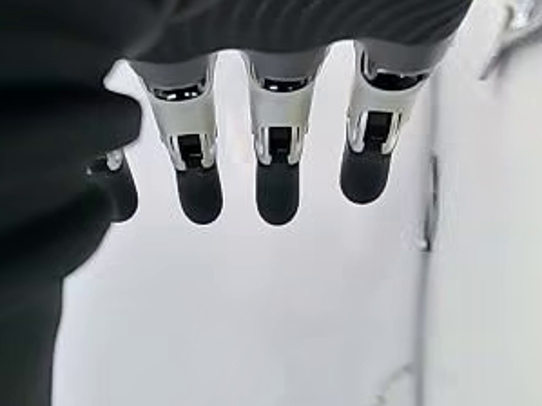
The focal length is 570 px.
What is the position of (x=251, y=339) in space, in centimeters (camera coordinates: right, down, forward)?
(-2.2, 15.2, 61.9)

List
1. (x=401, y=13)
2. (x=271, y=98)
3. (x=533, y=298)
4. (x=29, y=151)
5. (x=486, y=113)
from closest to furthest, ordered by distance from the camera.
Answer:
(x=29, y=151)
(x=401, y=13)
(x=271, y=98)
(x=533, y=298)
(x=486, y=113)

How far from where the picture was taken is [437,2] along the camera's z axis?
3.82 inches

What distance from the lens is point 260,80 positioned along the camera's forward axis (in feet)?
0.503

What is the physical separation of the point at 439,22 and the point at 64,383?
0.621 metres

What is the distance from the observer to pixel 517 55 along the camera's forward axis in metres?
0.487

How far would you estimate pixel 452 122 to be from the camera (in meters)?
0.640

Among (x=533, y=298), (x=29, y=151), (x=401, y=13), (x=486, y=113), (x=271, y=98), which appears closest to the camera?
(x=29, y=151)

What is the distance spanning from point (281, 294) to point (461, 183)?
21.8 centimetres

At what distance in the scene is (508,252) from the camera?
418 mm

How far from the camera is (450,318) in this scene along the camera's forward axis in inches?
21.27

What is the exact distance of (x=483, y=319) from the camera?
1.452 feet

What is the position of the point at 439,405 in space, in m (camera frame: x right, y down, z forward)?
(0.160, 0.192, 0.527)

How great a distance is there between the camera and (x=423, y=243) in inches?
24.75

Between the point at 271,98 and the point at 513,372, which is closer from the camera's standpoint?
the point at 271,98

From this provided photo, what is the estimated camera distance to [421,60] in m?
0.132

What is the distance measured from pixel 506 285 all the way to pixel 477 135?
196 millimetres

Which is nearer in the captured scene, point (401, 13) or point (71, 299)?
point (401, 13)

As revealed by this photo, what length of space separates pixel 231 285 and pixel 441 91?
0.319m

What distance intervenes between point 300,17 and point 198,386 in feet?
1.883

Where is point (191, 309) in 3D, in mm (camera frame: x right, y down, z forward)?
(-90, 119, 628)

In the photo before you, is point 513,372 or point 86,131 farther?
point 513,372
